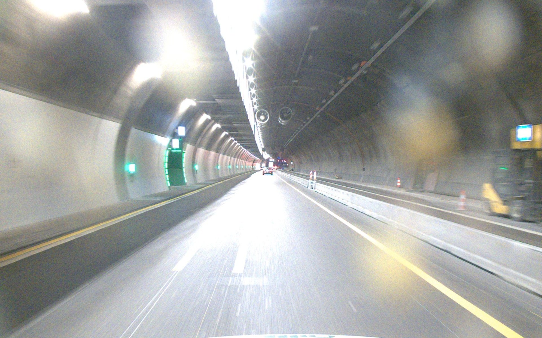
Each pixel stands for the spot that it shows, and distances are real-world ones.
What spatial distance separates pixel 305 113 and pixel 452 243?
4843 cm

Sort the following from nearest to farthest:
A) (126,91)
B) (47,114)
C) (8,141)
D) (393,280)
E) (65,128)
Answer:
1. (393,280)
2. (8,141)
3. (47,114)
4. (65,128)
5. (126,91)

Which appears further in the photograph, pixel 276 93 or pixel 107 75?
pixel 276 93

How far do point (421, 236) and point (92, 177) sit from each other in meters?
11.2

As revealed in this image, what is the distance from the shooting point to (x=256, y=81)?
3421 cm

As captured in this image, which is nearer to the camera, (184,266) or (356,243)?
(184,266)

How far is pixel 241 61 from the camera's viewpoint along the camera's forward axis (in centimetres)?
2259

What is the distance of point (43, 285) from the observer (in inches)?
227

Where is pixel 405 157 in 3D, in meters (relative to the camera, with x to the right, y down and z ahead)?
(9.94, -0.67, 34.85)

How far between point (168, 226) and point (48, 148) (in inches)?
165

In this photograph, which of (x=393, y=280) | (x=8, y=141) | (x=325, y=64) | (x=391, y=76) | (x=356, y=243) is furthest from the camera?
(x=325, y=64)

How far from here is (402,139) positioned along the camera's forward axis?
34453mm

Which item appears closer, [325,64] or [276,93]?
[325,64]

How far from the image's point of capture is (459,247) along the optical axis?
809 centimetres

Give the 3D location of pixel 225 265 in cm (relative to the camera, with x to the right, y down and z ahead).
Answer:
(-76, 145, 695)

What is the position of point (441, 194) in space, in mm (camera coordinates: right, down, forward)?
(8986, 1475, 24640)

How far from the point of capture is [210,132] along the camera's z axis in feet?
138

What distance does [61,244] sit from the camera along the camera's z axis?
860 cm

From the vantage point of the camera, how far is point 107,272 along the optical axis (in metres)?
6.40

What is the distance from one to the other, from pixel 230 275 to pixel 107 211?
29.6 feet

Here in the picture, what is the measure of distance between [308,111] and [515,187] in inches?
1580

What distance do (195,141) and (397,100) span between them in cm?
1637

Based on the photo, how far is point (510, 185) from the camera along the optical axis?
576 inches
